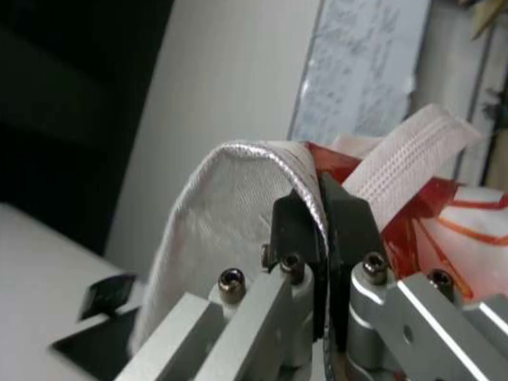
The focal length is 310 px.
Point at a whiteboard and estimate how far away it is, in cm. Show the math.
Location: (367, 38)
Edges: (309, 50), (414, 76)
Size in the image = √((414 − 309)² + (76 − 50)²) = 108 px
Real size ≈ 85.3 cm
Distance = focal length × real size ÷ size in the image = 310 × 85.3 ÷ 108 = 244.8 cm
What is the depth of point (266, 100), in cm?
252.1
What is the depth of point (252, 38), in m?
2.56
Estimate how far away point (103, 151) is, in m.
2.55
